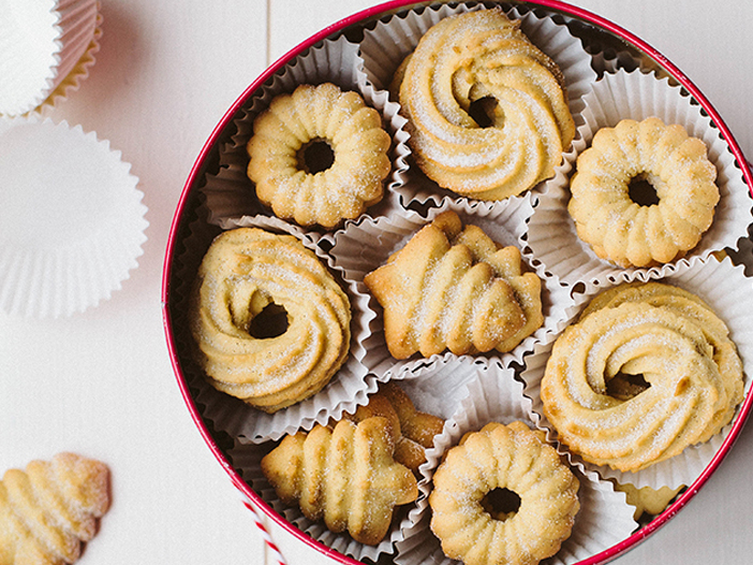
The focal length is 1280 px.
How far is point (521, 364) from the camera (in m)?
0.422
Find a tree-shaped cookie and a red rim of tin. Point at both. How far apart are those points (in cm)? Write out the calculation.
Tree-shaped cookie: pixel (456, 292), depth: about 40.9 cm
Red rim of tin: pixel (680, 80), depth: about 38.8 cm
Difference across the image: about 9.3 cm
Depth difference = 40.9 - 38.8 = 2.1 cm
Total distance = sqrt(difference across the image^2 + depth difference^2) = sqrt(9.3^2 + 2.1^2) = 9.5 cm
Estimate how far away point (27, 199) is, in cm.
45.0
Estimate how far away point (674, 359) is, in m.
0.398
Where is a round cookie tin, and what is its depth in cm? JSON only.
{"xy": [535, 243], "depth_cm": 42.2}
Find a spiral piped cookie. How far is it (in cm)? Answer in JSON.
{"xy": [641, 376], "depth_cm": 42.7}
